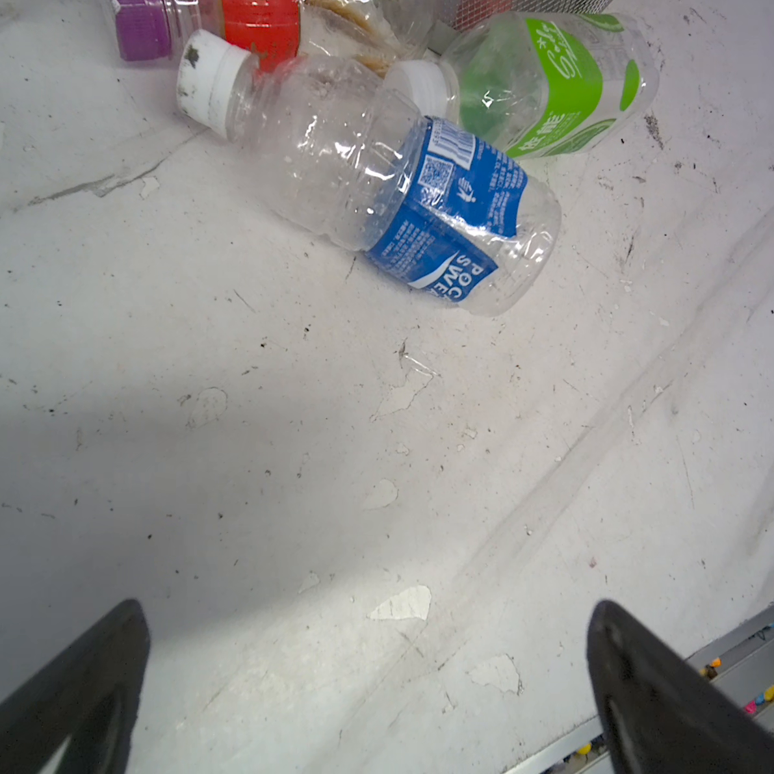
If this image were projected onto a thin screen and watched from behind the screen, would the bottle at x=360, y=168 appear to the left or right of the white cap at x=212, y=60? Return JSON.

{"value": "left"}

Working left-to-right across the frame, which of the bottle at x=360, y=168 and the white cap at x=212, y=60 gets handled last, the bottle at x=360, y=168 or the white cap at x=212, y=60? Return JSON.

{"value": "the bottle"}

